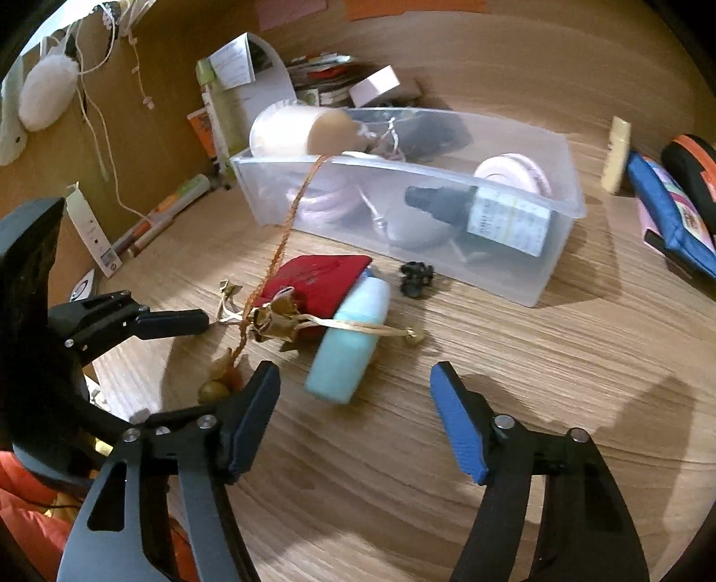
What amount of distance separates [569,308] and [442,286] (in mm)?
89

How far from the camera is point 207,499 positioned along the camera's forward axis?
4.4cm

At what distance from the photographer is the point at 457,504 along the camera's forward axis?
0.283 feet

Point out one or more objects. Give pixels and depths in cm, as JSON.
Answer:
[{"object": "teal bottle", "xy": [349, 344], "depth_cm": 12.3}]

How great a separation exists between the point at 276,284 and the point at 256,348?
0.135 feet

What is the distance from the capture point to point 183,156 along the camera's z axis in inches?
14.61

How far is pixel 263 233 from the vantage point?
25.0cm

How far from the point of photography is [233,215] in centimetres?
29.5

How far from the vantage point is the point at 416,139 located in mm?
258

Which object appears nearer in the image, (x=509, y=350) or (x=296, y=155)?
(x=509, y=350)

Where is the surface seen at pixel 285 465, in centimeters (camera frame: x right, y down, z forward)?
(-3.2, 7.9, 11.1)

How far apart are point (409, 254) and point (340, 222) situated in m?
0.057

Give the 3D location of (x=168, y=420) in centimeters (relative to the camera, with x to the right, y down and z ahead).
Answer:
(-8.1, 5.4, 9.2)

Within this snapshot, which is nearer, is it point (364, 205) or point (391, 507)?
point (391, 507)

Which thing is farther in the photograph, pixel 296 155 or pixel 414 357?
pixel 296 155

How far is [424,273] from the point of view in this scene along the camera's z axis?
16.4cm

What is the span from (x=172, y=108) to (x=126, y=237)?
232 mm

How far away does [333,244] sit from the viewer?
218mm
